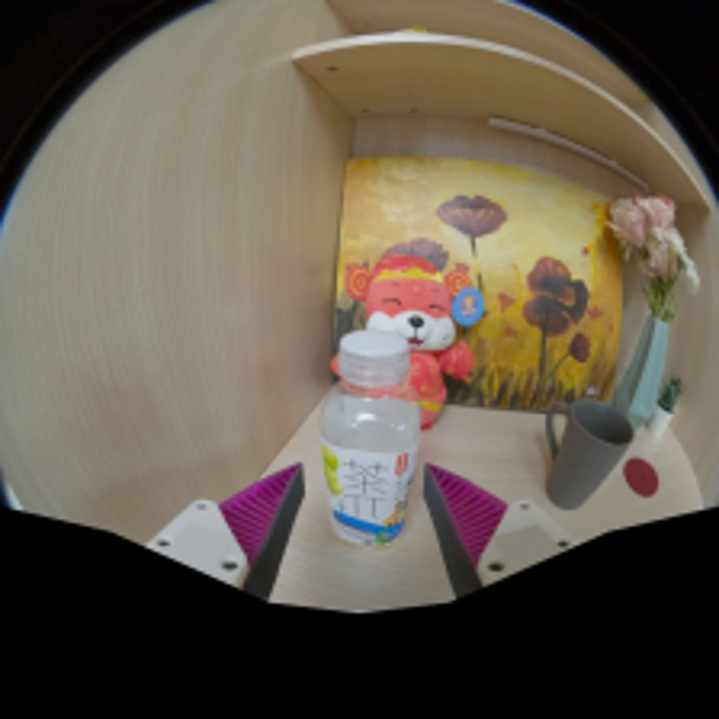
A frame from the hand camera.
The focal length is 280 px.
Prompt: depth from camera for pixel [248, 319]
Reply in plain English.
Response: I'd say 248 millimeters.

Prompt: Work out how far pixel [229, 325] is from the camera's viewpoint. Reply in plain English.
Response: 223 millimeters, roughly.

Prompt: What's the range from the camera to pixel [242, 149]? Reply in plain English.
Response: About 176 millimeters.

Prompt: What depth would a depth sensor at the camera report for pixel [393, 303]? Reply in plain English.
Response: 320 millimeters.

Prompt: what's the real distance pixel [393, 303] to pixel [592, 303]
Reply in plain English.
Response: The distance is about 336 millimeters.

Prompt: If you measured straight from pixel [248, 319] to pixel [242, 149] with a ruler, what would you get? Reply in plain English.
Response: That's roughly 163 millimeters.

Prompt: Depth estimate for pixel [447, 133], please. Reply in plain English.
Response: Looks like 355 millimeters.

